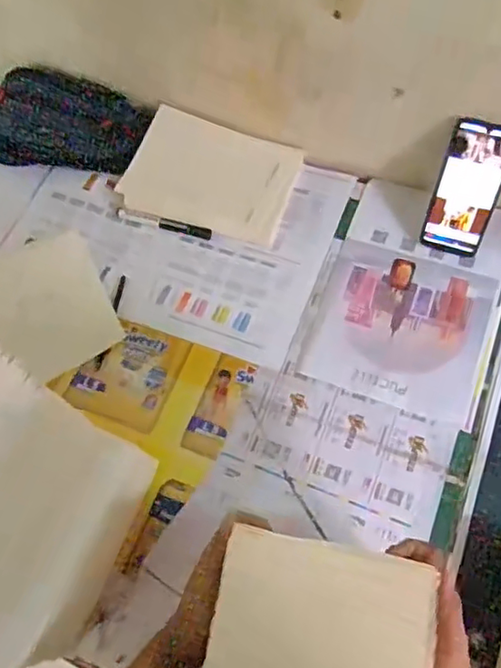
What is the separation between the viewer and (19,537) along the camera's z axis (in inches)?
18.23

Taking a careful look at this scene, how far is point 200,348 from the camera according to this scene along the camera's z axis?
0.799m

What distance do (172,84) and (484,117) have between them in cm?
48.0

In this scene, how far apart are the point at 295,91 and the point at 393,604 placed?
66.4 centimetres

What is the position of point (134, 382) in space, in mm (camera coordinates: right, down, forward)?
(-153, 64, 780)

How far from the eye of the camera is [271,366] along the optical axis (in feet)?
2.548

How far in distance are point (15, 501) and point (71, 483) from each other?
0.203ft

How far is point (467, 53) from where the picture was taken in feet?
2.179

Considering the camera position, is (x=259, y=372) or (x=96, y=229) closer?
(x=259, y=372)

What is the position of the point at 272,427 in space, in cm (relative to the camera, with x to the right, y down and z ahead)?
(2.7, 11.6, 73.4)

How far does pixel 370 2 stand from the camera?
0.664m

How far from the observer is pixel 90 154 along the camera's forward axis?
1.009m

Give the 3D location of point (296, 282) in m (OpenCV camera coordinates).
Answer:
(0.065, -0.073, 0.828)

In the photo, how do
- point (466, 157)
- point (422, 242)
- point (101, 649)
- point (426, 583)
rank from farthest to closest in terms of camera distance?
1. point (422, 242)
2. point (466, 157)
3. point (101, 649)
4. point (426, 583)

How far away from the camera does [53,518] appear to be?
1.630 feet

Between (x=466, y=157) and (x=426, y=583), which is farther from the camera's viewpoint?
(x=466, y=157)

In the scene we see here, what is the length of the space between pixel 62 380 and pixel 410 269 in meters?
0.493

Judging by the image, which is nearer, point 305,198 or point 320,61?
point 320,61

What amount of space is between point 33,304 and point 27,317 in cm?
2.4

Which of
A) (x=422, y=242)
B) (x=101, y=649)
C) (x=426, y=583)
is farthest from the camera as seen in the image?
(x=422, y=242)

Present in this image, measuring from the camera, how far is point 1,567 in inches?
17.99

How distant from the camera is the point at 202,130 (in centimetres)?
90.1

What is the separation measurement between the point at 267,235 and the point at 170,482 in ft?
1.250
